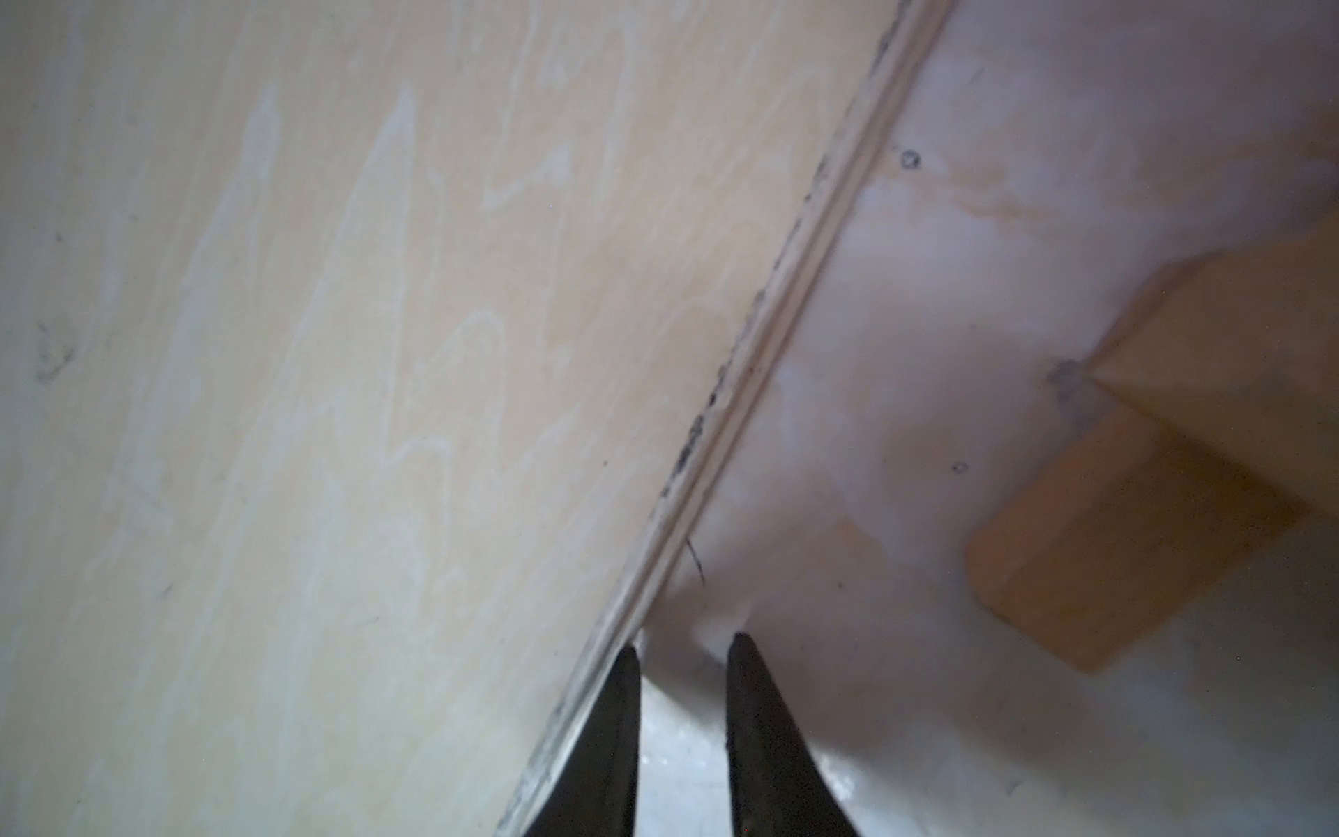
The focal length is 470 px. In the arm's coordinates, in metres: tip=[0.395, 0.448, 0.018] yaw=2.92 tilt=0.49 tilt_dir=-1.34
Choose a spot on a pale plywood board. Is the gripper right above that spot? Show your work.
Pale plywood board: pixel (388, 254)
Going straight down, the gripper lands at: (678, 674)
Error right in the image ≈ -0.063 m
Error up in the image ≈ 0.082 m
Image right, in the arm's axes = (cos(yaw), sin(yaw)) = (cos(2.92), sin(2.92)) = (-0.976, 0.220)
Image up, in the arm's axes = (-sin(yaw), cos(yaw)) = (-0.220, -0.976)
Move = error right · image right + error up · image up = -0.063 · (-0.976, 0.220) + 0.082 · (-0.220, -0.976) = (0.043, -0.094) m
Goal = tip + move = (0.395, 0.448) + (0.043, -0.094) = (0.438, 0.354) m
Distance to move = √(0.043² + (-0.094)²) = 0.103 m
Lined up (within 0.02 m)? 0.103 ≥ 0.02, so no
